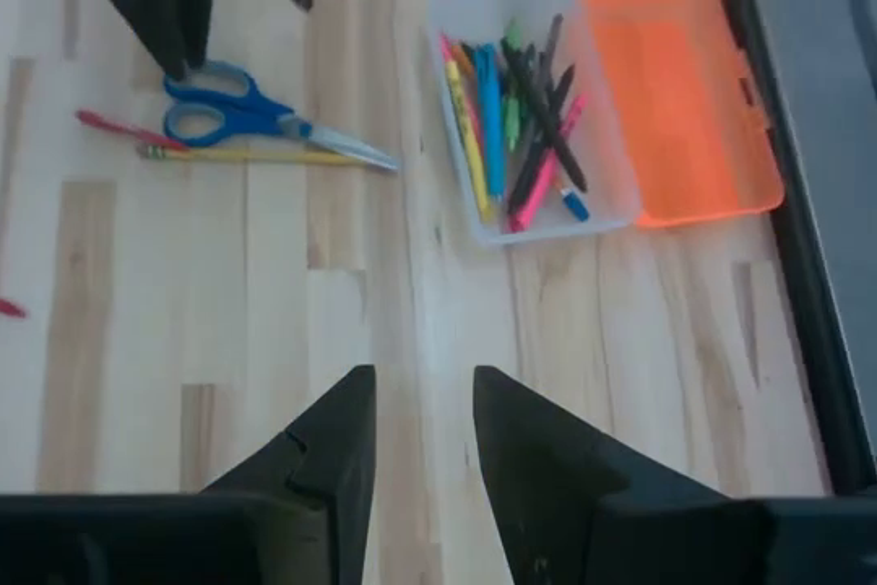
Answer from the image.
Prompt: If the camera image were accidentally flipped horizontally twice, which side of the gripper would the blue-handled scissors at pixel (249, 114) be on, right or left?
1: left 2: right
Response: 1

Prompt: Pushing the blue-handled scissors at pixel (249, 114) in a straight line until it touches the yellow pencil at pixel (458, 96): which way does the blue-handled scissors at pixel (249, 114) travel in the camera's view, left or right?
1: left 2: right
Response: 2

